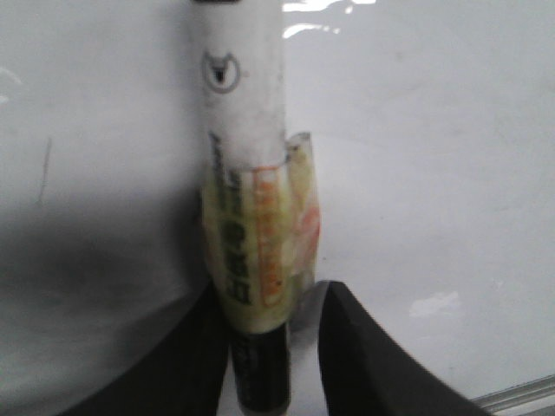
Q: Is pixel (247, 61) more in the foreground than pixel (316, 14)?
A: Yes
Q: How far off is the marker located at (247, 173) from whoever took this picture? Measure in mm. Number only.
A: 74
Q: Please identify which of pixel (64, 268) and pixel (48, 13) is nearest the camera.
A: pixel (48, 13)
